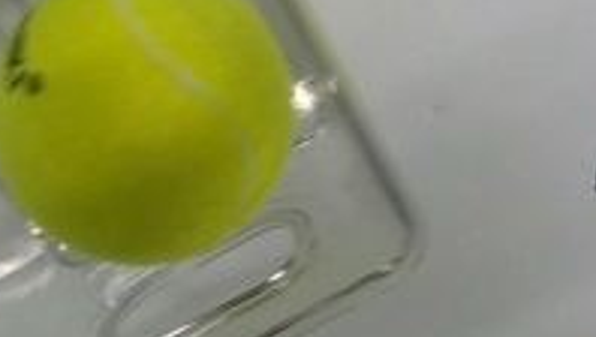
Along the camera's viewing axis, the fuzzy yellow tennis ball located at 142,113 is 11.1 cm out.
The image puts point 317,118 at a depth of 19.0 cm.
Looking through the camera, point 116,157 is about 11.4 cm away.
